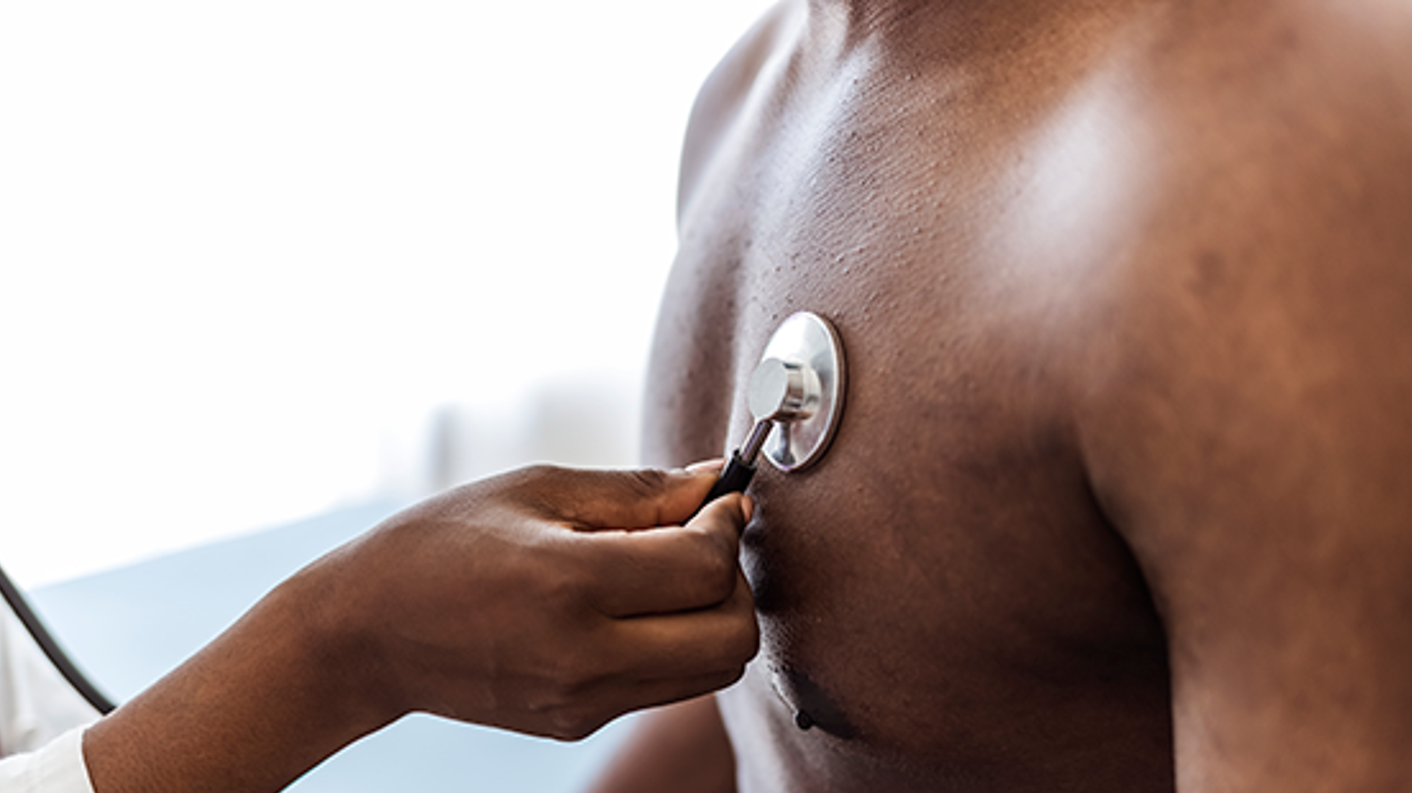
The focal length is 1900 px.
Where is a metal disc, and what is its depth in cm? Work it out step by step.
Location: (832, 384)
Opposite edges: (801, 469), (814, 313)
Size in pixels = sqrt((814 - 801)^2 + (469 - 313)^2) = 157 px
Physical size ≈ 4.4 cm
Depth = focal length * physical size / size in pixels = 1900 * 4.4 / 157 = 53.2 cm
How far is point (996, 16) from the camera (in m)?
0.510
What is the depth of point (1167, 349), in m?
0.437
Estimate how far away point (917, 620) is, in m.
0.515
